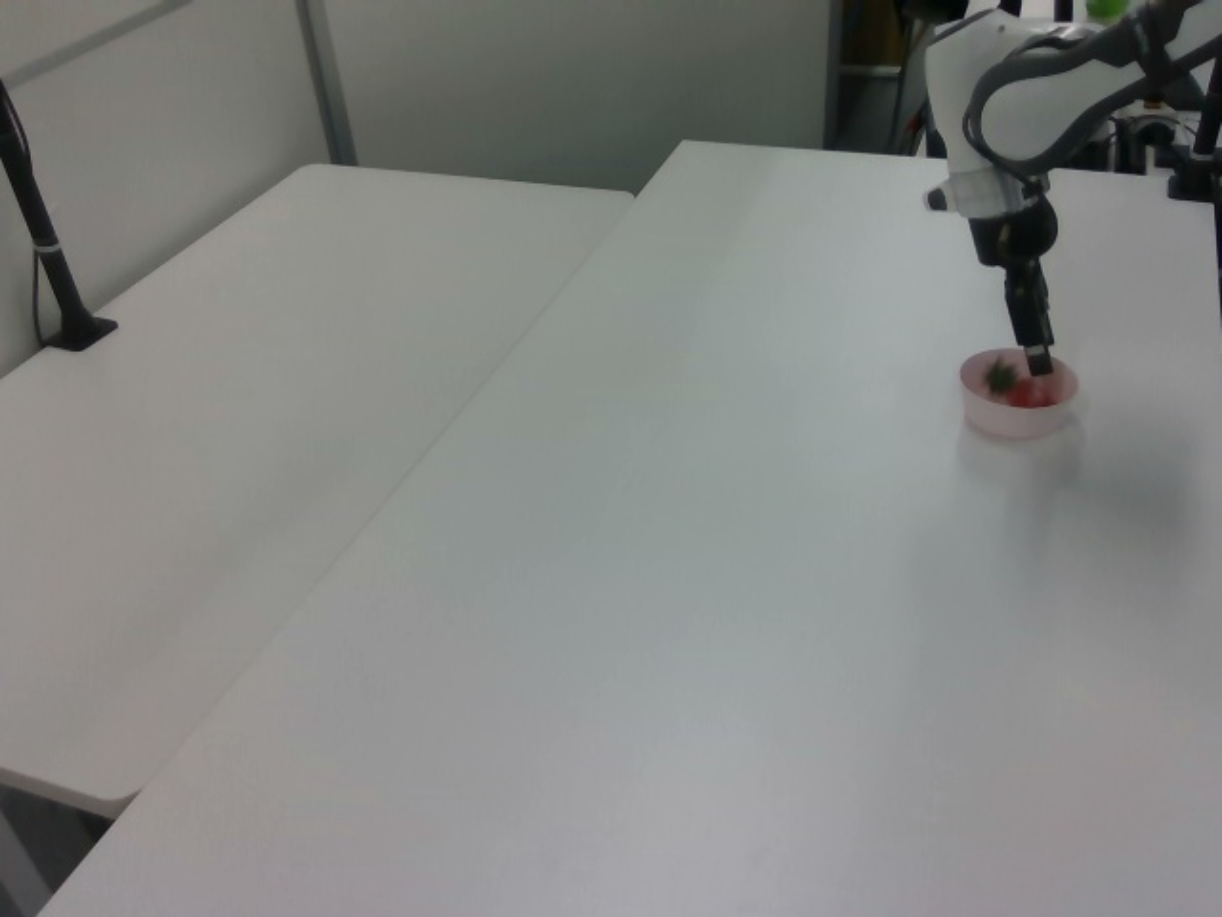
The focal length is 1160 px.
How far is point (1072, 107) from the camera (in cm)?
95.0
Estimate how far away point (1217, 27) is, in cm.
87.6
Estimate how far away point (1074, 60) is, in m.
0.938
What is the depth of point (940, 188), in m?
1.178
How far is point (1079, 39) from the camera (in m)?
1.007
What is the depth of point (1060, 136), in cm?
96.6
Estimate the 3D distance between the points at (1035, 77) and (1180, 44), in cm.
10.9
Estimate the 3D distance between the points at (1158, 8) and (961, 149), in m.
0.240
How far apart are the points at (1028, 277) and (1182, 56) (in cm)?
28.1
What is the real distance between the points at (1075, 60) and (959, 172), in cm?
19.6
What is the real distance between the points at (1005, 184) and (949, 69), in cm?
12.0
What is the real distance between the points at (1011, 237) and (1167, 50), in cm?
25.7
